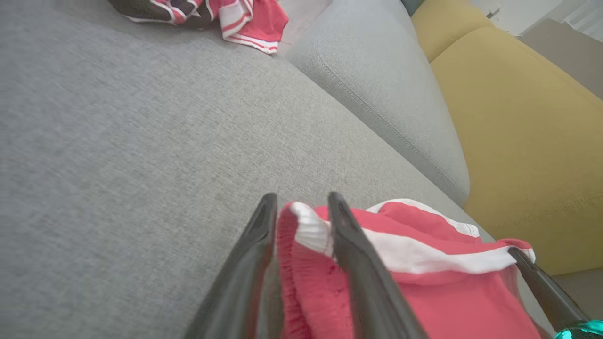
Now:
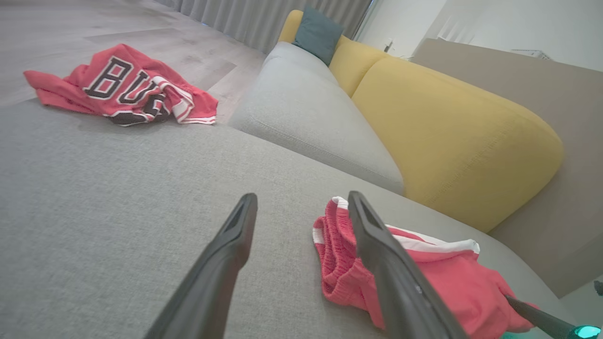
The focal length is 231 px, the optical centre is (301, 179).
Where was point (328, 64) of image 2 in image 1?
[411, 12]
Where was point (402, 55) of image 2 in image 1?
[508, 30]
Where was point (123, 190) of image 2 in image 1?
[87, 153]
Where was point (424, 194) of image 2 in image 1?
[488, 217]
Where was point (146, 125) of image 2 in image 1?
[171, 28]
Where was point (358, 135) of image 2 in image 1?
[437, 120]
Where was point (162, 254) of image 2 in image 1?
[129, 327]
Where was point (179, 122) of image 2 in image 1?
[224, 38]
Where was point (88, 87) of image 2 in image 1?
out of view
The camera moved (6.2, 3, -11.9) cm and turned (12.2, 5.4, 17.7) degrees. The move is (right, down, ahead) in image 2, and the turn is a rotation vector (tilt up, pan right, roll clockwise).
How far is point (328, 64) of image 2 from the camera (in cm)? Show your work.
In image 1: (411, 12)
Lens distortion: small
Without the rotation = (411, 12) rotated by (-12.2, -5.4, -17.7) degrees = (334, 63)
Shift in x = 334 - 328 = 6 px, too small to triangulate
Depth by eye ≈ 251.7 cm
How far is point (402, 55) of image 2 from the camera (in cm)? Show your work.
In image 1: (508, 30)
Lens distortion: too large to triangulate
Depth by eye ≈ 179.7 cm
